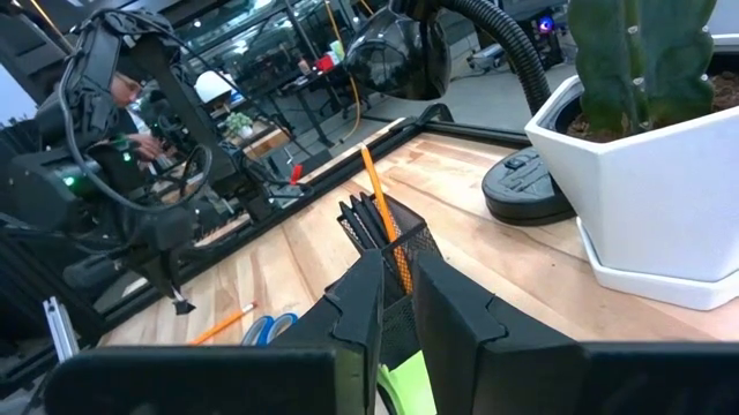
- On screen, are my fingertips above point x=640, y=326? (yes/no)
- Yes.
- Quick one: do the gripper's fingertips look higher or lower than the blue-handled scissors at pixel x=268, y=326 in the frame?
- In the frame, the gripper's fingertips appear higher than the blue-handled scissors at pixel x=268, y=326.
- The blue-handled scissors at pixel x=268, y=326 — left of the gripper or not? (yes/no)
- yes
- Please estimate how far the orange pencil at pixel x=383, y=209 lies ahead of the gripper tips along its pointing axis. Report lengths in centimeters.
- I'd say 24.5 centimeters.
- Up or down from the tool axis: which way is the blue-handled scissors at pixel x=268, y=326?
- Go down.
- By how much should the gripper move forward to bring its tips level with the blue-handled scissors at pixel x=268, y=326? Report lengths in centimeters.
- 26.7 centimeters in the pointing direction.
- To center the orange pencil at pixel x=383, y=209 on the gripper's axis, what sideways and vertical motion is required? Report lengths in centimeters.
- Go 0.4 centimeters to the right and 7.6 centimeters down.
